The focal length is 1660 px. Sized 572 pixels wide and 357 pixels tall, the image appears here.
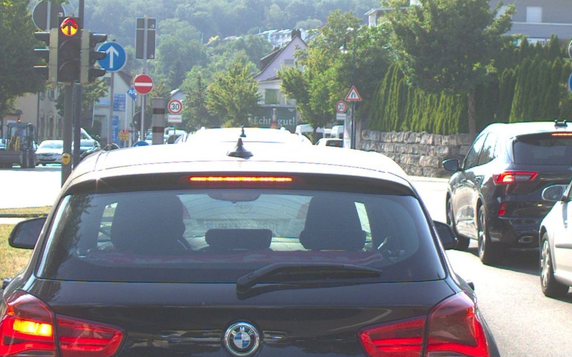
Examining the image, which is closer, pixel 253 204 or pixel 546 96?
pixel 253 204

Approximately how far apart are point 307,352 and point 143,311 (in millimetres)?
503

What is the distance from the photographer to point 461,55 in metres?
61.2

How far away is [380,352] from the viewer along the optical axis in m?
4.92

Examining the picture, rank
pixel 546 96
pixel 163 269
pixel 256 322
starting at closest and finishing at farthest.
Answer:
pixel 256 322, pixel 163 269, pixel 546 96

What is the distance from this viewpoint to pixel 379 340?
16.1 ft

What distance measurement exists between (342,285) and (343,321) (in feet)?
0.53

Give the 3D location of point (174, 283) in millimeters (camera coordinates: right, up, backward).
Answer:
(-335, -311, -4981)

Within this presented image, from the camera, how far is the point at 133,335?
4.82 metres

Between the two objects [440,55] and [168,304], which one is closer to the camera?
[168,304]

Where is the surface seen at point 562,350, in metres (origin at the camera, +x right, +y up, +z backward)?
(1.91, -1.19, -11.63)

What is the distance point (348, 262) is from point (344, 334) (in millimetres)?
488

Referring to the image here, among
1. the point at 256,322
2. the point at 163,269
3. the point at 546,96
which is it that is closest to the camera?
the point at 256,322

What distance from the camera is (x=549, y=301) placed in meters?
15.0

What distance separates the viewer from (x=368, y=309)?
490cm

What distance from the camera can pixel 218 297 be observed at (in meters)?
4.94

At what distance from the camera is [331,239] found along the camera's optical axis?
5.82 meters

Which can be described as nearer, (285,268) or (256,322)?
(256,322)

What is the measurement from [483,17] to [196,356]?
58.0m

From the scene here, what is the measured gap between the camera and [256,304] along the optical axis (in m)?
4.92

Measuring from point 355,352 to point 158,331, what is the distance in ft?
1.94

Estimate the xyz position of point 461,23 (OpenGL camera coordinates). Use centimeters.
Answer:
(647, 571, -6166)

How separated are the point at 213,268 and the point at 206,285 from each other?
0.92 feet
